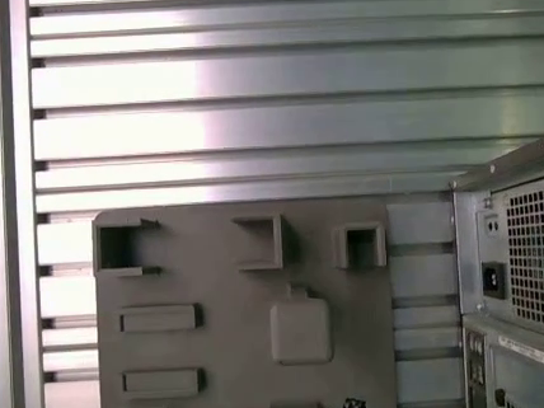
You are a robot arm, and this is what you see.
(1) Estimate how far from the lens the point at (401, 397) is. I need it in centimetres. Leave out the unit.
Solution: 36.6
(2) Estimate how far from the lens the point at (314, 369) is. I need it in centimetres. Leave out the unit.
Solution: 36.4
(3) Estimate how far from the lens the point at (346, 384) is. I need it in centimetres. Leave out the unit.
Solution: 36.2
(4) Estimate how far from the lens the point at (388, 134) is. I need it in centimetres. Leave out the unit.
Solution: 38.6
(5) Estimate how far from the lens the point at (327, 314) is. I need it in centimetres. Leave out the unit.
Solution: 23.3
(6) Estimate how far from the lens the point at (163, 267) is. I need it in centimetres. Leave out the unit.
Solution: 37.7
